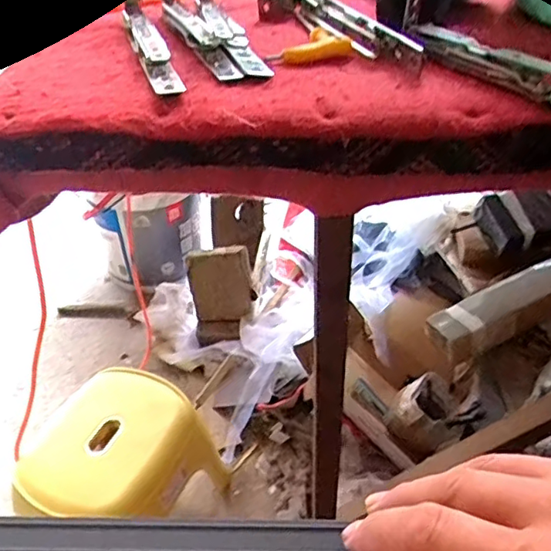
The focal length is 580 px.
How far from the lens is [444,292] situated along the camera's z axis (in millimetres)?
1379

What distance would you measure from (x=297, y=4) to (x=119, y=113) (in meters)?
0.258

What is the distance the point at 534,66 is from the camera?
394 mm

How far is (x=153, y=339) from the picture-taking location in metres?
1.335

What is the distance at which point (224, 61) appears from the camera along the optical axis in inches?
17.51

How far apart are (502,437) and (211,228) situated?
977 millimetres

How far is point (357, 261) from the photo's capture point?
53.61 inches

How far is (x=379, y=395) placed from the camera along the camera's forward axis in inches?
45.27

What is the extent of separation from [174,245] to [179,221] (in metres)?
0.068

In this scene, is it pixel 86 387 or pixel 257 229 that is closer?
pixel 86 387

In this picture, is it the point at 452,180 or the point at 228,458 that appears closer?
the point at 452,180

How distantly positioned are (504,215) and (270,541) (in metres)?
1.041

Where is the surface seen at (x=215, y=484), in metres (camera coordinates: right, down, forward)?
(-0.110, 0.385, 1.063)

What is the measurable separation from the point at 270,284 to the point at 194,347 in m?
0.266

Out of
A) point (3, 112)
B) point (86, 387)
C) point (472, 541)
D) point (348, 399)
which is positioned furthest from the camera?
point (348, 399)

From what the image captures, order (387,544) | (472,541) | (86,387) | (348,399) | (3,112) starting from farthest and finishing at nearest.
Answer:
(348,399) > (86,387) > (3,112) > (387,544) > (472,541)

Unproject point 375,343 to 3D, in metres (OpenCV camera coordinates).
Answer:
(0.211, 0.144, 1.215)

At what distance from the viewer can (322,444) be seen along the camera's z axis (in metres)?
0.642

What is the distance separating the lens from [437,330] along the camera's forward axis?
1035 millimetres

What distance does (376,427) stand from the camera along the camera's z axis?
1084 millimetres

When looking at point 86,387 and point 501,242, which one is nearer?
point 86,387

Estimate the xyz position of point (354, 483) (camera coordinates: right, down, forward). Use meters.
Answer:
(0.132, 0.348, 0.965)

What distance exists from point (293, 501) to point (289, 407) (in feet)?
0.560
